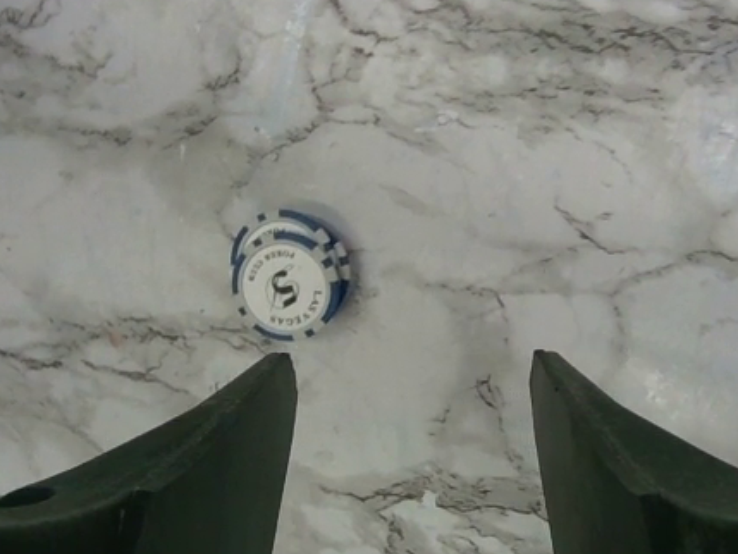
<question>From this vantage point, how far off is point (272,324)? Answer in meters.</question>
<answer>0.251 m</answer>
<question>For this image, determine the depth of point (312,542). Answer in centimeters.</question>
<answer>28.2 cm</answer>
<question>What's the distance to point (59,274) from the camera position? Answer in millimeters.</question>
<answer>290 mm</answer>
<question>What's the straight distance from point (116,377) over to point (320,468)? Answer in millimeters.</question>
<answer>94 mm</answer>
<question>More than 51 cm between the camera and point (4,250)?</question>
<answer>nope</answer>
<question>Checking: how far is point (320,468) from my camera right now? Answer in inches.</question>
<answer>10.8 in</answer>
